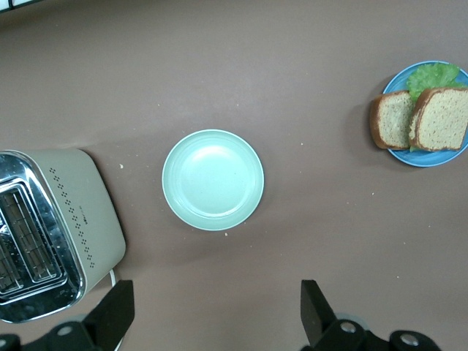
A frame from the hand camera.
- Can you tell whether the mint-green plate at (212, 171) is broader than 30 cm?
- No
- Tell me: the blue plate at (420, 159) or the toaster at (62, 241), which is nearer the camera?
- The toaster
